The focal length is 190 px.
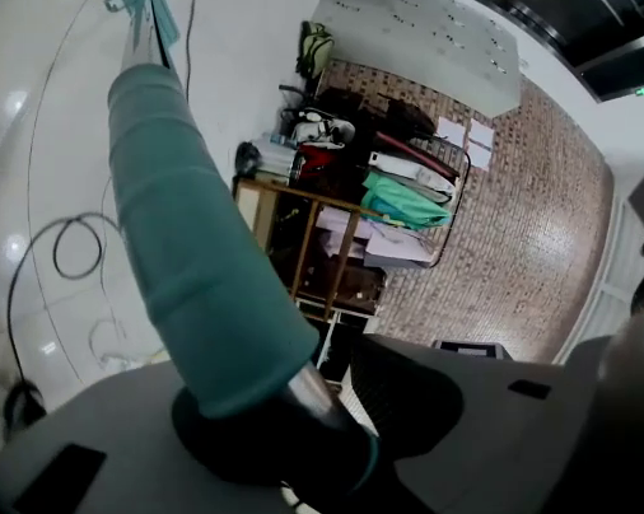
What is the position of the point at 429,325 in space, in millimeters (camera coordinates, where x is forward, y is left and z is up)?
(2056, -1251, -818)

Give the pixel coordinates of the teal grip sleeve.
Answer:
[187,255]

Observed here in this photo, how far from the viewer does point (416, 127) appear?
1226mm

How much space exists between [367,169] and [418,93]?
1.18 m

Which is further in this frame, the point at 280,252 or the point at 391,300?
the point at 391,300

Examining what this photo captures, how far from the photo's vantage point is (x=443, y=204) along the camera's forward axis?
1.24 metres

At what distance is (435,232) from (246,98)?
1.90 meters

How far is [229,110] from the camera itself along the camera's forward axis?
68.2cm

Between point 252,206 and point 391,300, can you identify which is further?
point 391,300

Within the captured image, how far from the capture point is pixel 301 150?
47.77 inches

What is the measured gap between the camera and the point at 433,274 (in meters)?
1.87

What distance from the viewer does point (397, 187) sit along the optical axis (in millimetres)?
1180

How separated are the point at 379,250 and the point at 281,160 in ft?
2.88

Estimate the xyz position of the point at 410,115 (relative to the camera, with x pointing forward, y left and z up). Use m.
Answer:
(1.154, -0.682, 1.063)

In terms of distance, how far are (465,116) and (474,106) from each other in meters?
0.16

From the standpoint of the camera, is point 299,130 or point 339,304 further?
point 339,304

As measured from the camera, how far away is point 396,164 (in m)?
1.13

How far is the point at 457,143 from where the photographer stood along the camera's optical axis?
1.47m
